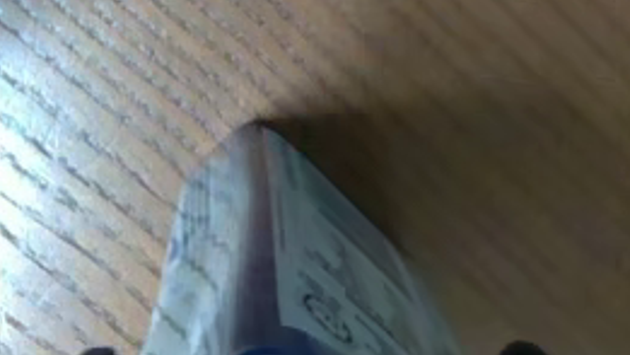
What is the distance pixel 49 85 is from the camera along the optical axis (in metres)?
0.123

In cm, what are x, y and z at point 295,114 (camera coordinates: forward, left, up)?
(12.7, 0.3, 1.0)

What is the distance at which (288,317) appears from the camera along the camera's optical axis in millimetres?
63

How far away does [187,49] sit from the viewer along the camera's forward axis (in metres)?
0.123

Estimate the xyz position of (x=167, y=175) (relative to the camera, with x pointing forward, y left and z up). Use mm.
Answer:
(129, 24, 1)

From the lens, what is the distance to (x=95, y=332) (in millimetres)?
135

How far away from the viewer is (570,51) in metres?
0.128

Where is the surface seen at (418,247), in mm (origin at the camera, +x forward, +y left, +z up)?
(135, -18, -12)

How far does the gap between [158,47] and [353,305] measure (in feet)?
0.208

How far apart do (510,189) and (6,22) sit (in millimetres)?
86

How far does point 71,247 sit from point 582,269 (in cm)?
8.8

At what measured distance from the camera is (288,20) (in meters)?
0.123

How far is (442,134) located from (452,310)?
0.104 ft

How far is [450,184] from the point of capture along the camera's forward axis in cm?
13.3

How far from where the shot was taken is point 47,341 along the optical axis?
0.135 metres

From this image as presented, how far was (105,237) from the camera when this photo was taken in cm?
13.1
